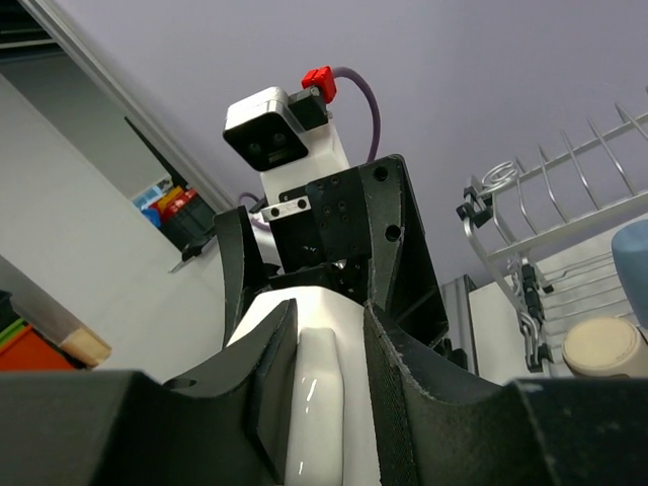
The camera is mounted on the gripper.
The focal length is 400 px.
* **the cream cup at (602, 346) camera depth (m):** 0.35
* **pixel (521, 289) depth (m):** 0.53
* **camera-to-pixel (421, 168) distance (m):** 0.70
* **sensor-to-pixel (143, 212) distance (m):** 2.93
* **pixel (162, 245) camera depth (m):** 2.81
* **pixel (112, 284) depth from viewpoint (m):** 2.38
